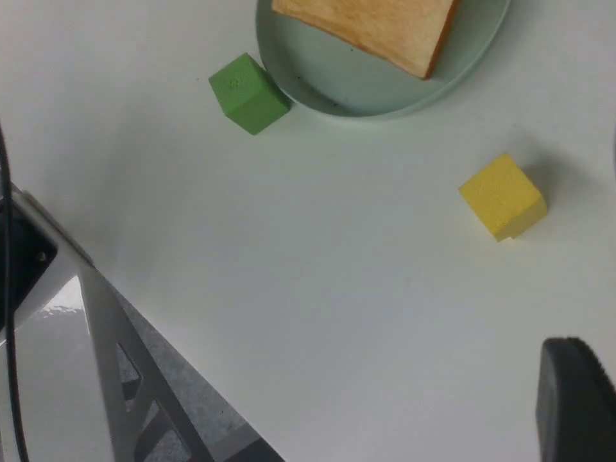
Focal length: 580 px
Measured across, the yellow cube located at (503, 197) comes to 3.4 centimetres.
